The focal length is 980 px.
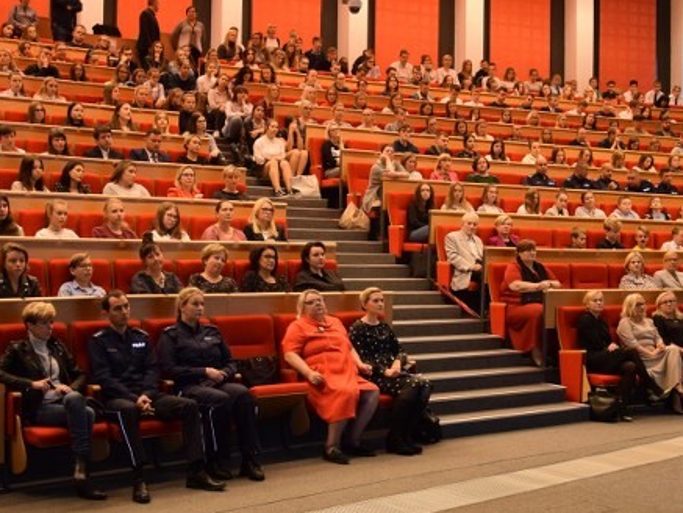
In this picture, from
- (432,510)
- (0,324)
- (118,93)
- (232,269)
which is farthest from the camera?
(118,93)

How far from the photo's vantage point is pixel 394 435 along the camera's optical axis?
526cm

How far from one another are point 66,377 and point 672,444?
3.18 metres

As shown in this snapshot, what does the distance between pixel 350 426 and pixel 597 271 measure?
3.35 meters

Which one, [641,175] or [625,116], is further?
[625,116]

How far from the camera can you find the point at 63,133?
25.3 feet

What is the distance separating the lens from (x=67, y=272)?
5.86m

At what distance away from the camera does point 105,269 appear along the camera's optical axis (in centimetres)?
586

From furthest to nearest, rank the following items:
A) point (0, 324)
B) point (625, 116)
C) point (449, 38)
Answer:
point (449, 38)
point (625, 116)
point (0, 324)

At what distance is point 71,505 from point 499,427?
2688mm

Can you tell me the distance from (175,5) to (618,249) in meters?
9.18

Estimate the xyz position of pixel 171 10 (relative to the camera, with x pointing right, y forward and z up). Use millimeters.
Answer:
(-2544, 15033, 3685)

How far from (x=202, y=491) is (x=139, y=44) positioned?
932 centimetres

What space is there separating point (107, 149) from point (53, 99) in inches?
67.5

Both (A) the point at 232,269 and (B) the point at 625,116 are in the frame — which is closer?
(A) the point at 232,269

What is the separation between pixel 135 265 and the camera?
5.96 meters

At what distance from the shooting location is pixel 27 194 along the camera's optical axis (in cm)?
646

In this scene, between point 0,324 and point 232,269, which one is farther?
point 232,269

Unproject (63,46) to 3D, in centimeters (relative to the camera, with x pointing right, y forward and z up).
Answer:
(-321, 1165, 243)

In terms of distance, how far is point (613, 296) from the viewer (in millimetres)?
7184

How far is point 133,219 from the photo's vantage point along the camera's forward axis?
268 inches

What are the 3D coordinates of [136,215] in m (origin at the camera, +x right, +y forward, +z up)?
(-1.40, 6.84, 0.28)

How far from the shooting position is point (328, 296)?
5964mm
